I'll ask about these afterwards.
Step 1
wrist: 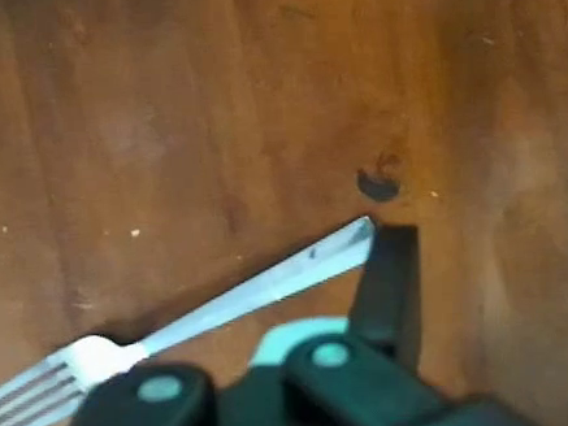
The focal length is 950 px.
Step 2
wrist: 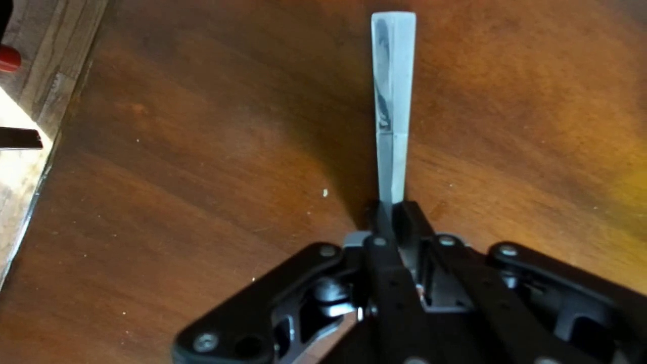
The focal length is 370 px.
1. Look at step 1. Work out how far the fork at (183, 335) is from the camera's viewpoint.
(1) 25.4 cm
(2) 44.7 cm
(2) 44.7 cm
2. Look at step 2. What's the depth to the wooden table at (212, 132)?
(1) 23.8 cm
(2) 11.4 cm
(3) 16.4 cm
(3) 16.4 cm
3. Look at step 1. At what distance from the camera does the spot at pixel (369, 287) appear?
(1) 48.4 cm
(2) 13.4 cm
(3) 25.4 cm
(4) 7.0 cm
(2) 13.4 cm
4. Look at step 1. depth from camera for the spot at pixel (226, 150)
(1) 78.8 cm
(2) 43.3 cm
(2) 43.3 cm
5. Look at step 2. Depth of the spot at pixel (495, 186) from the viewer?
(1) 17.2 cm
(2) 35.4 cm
(1) 17.2 cm
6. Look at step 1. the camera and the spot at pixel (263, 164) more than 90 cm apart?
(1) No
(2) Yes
(1) No
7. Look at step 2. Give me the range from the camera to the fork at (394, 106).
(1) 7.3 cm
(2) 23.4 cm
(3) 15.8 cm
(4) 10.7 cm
(3) 15.8 cm
